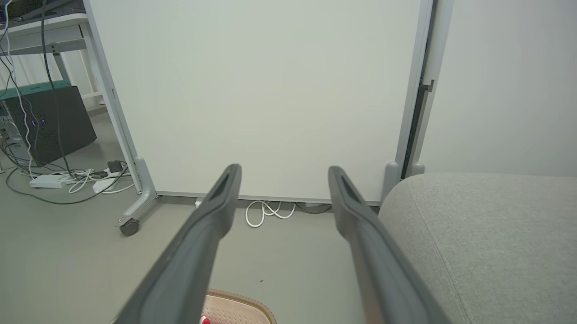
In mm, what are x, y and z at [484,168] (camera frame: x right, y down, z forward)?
(644, 25, 690)

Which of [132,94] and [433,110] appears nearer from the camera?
[433,110]

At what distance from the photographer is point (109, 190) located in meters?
1.13

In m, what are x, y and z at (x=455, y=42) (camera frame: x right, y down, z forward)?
(0.446, -0.310, 0.557)

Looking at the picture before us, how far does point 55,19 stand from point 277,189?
40.46 inches

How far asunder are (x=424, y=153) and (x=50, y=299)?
1220 mm

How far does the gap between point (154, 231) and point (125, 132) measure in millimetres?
398

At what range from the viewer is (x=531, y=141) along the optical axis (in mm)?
627

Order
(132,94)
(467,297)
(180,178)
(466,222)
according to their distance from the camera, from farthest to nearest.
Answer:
1. (180,178)
2. (132,94)
3. (466,222)
4. (467,297)

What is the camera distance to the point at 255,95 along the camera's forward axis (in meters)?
0.70

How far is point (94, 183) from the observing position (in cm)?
119.4

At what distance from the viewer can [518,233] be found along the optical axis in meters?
0.27

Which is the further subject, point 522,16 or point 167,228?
point 167,228

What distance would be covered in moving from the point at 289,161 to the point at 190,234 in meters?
0.72

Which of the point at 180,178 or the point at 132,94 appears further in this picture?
the point at 180,178

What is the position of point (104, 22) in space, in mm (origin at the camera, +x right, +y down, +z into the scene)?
(-573, -442, 671)

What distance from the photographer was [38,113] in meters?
1.40

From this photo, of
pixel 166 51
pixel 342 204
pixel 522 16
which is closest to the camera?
pixel 342 204

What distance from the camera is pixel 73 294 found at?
0.61 meters

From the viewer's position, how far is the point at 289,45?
2.051 ft

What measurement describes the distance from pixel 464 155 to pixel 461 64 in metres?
0.29

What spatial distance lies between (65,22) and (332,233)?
4.065ft

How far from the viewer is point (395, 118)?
2.197 feet
